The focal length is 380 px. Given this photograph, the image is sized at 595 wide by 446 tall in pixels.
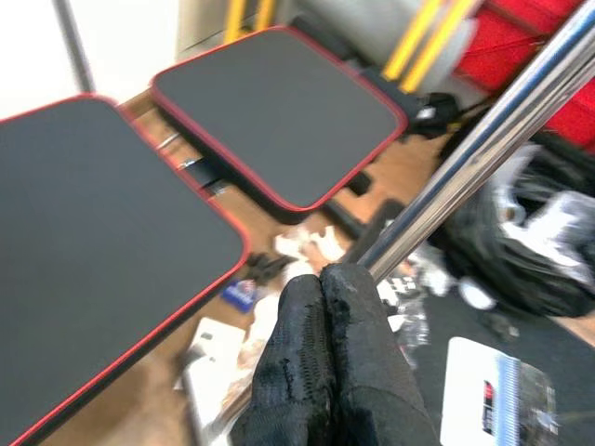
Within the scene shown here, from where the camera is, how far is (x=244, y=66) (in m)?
0.55

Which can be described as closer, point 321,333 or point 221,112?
point 321,333

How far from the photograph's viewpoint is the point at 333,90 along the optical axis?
1.888ft

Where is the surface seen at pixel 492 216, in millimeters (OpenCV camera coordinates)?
(438, -9, 874)

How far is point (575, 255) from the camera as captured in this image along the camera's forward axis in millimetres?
902

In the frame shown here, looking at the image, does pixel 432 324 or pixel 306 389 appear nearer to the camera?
pixel 306 389

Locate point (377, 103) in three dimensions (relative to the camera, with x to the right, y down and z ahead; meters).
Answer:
(0.114, -0.180, 0.578)

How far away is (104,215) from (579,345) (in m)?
1.20

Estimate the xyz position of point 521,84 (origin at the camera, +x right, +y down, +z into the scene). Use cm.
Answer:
(7.4, -4.7, 12.9)

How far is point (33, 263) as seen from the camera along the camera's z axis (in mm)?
336

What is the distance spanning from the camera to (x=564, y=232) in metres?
1.00

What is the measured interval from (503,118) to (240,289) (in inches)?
28.97

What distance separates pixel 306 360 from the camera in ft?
0.22

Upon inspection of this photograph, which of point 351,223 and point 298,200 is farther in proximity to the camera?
point 351,223

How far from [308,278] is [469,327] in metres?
0.98

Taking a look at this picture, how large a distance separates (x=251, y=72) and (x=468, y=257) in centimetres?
69.4

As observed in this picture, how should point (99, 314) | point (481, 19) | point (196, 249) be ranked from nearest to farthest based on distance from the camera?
point (99, 314), point (196, 249), point (481, 19)

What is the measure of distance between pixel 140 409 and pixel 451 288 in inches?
30.45

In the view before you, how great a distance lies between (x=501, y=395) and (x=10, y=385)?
2.981ft

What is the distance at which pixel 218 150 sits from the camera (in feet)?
1.45

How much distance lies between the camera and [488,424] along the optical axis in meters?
0.80

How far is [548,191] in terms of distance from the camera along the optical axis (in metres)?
1.01

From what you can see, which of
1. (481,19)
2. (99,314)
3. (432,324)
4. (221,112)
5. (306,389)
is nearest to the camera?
(306,389)
